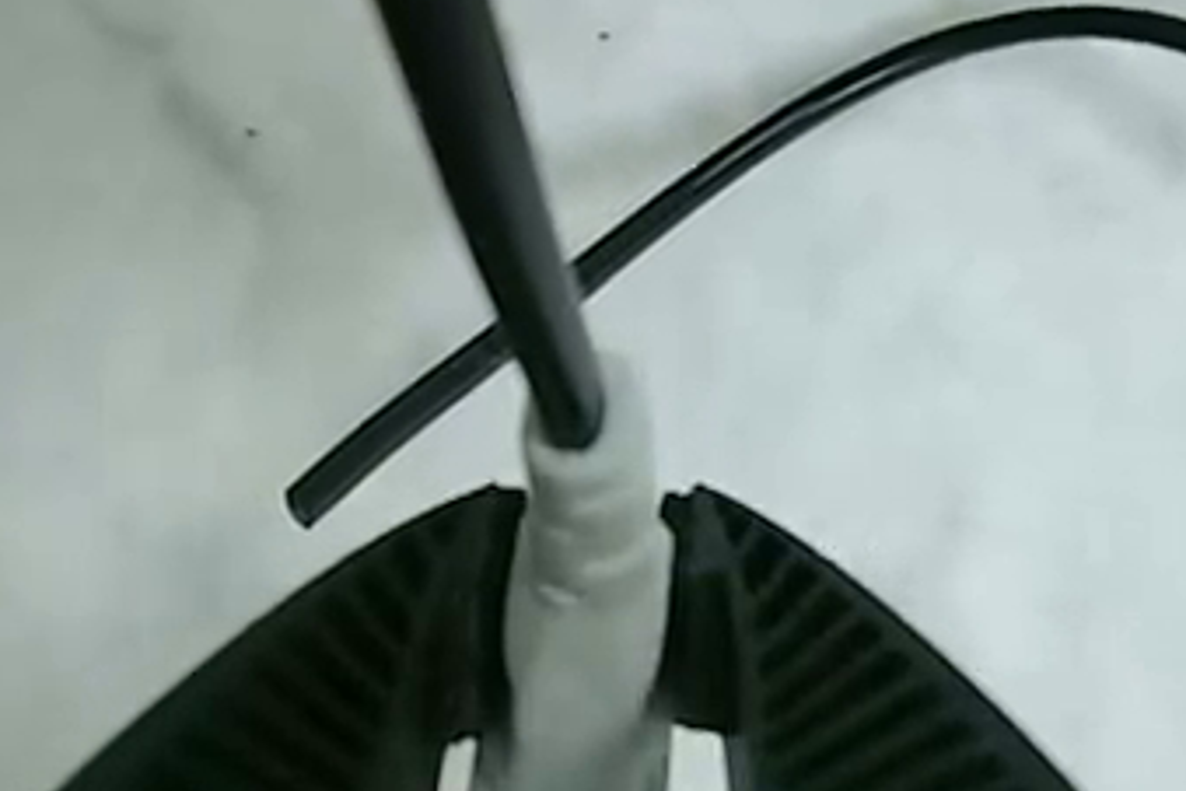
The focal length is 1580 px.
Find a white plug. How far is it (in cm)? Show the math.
Location: (565, 726)
Opposite edges: (506, 612), (662, 634)
Size in pixels = √((662 − 506)² + (634 − 612)²) = 158 px
Real size ≈ 1.2 cm
Distance = focal length × real size / size in pixels = 1580 × 1.2 / 158 = 12.0 cm
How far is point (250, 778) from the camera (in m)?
0.096
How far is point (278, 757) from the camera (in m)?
0.098
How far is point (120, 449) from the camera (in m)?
0.179
